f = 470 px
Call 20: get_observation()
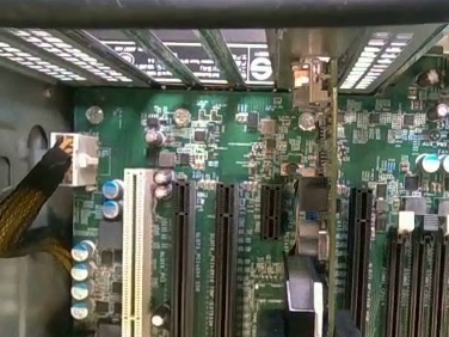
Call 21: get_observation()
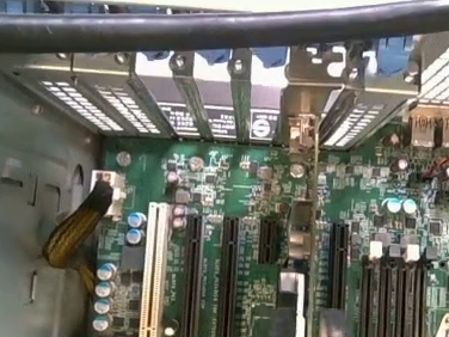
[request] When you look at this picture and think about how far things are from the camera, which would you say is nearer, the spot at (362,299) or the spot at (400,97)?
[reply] the spot at (400,97)
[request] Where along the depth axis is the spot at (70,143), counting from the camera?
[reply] 24.9cm
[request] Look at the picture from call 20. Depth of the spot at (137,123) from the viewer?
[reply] 22.8cm
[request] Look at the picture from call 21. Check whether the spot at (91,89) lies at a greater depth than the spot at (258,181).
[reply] no
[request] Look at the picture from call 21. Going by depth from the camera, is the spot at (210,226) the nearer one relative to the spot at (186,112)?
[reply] no
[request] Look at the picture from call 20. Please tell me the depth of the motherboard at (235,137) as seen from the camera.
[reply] 22.2cm
